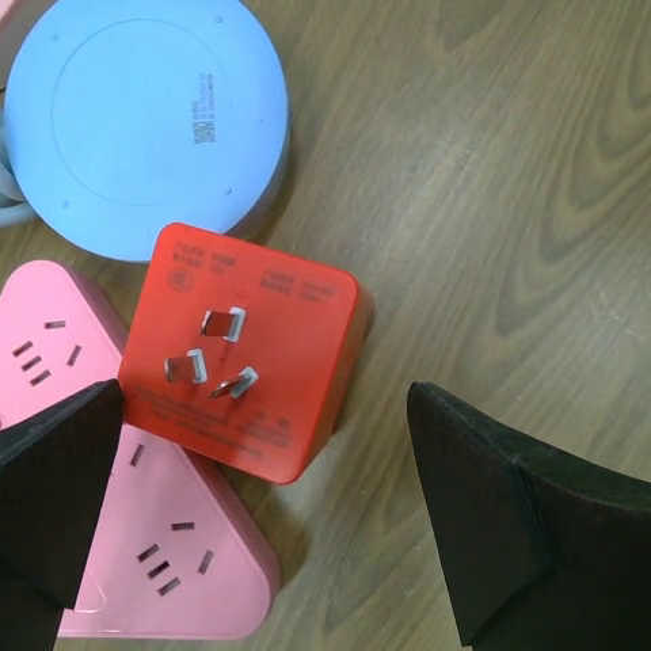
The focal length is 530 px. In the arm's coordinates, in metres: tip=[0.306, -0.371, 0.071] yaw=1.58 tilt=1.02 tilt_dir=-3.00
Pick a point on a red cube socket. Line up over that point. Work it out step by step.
Red cube socket: pixel (247, 335)
Going straight down, the gripper lands at: (265, 390)
Offset right in the image: about -0.003 m
Offset up in the image: about 0.015 m
Image right, in the arm's axes = (cos(yaw), sin(yaw)) = (cos(1.58), sin(1.58)) = (-0.009, 1.000)
Image up, in the arm's axes = (-sin(yaw), cos(yaw)) = (-1.000, -0.009)
Move = offset right * image right + offset up * image up = -0.003 * (-0.009, 1.000) + 0.015 * (-1.000, -0.009) = (-0.015, -0.003) m
Target = tip + move = (0.306, -0.371) + (-0.015, -0.003) = (0.291, -0.374) m
Length of the move = sqrt((-0.015)^2 + (-0.003)^2) = 0.015 m
Lined up to begin with (within 0.02 m)? 0.015 < 0.02, so yes
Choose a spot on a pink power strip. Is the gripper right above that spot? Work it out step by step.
Pink power strip: pixel (181, 568)
Going straight down, the gripper lands at: (265, 390)
Offset right in the image: about -0.035 m
Offset up in the image: about -0.057 m
Image right, in the arm's axes = (cos(yaw), sin(yaw)) = (cos(1.58), sin(1.58)) = (-0.009, 1.000)
Image up, in the arm's axes = (-sin(yaw), cos(yaw)) = (-1.000, -0.009)
Move = offset right * image right + offset up * image up = -0.035 * (-0.009, 1.000) + (-0.057) * (-1.000, -0.009) = (0.057, -0.034) m
Target = tip + move = (0.306, -0.371) + (0.057, -0.034) = (0.363, -0.405) m
Length of the move = sqrt(0.057^2 + (-0.034)^2) = 0.066 m
Lined up (within 0.02 m)? 0.066 >= 0.02, so no
